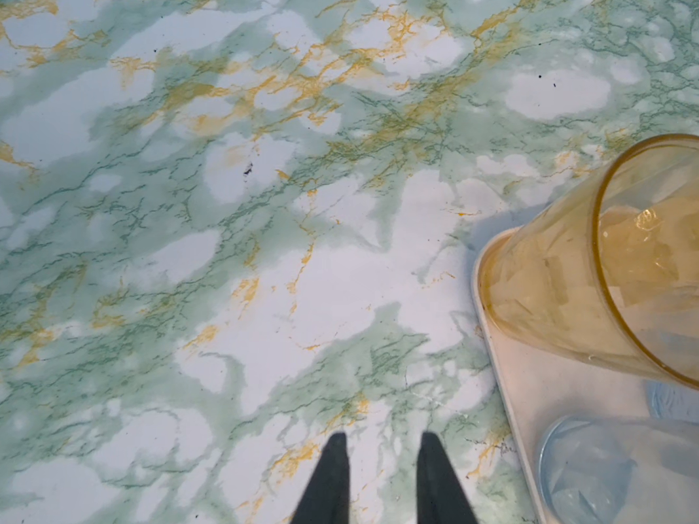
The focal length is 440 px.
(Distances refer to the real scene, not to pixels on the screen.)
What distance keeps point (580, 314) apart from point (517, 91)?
0.673 feet

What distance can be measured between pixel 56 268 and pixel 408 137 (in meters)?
0.227

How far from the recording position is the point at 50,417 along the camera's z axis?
261 millimetres

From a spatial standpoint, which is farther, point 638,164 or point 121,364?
point 121,364

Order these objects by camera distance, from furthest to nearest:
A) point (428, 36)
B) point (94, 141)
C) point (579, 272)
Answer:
1. point (428, 36)
2. point (94, 141)
3. point (579, 272)

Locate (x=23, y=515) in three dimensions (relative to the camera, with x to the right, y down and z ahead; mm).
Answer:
(-163, 117, 255)

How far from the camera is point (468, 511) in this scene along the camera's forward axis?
0.252 ft

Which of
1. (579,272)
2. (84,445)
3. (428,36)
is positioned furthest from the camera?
(428,36)

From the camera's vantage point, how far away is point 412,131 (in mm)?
295

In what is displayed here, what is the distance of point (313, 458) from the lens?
0.868 ft

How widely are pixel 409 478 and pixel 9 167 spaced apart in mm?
294

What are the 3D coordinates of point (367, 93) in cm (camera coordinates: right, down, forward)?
(1.4, -11.2, 29.7)

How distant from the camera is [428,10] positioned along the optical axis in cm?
30.9

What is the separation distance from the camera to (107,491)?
0.845 feet

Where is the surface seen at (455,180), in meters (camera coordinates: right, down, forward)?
(0.074, -0.054, 0.292)

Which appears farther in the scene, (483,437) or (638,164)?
(483,437)

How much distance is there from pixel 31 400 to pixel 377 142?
0.789 feet

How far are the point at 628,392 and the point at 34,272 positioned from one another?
0.363m

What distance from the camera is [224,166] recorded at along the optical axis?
28.5cm

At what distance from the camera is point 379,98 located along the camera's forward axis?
0.297m

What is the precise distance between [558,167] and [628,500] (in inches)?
7.70

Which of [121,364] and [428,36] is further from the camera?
[428,36]

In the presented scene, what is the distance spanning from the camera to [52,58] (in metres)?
0.288
